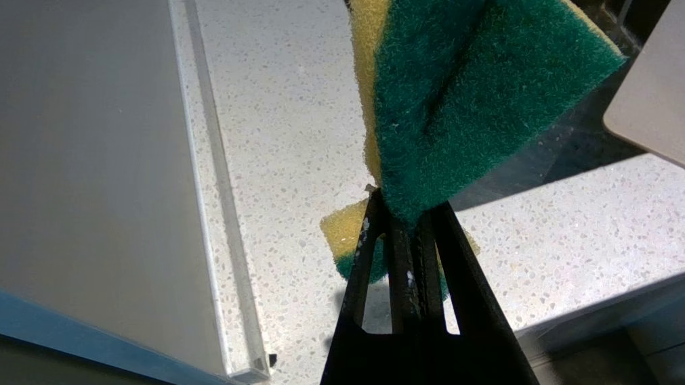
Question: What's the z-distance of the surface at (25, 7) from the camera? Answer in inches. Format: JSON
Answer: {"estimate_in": 8.1}

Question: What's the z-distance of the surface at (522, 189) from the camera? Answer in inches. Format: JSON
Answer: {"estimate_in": 14.3}

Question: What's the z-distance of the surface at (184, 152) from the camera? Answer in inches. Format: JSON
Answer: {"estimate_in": 13.2}

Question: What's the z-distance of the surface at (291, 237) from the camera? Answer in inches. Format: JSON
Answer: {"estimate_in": 13.8}

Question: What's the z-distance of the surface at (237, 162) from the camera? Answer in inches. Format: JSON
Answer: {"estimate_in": 15.5}

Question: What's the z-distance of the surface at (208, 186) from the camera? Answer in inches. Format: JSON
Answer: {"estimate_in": 13.2}

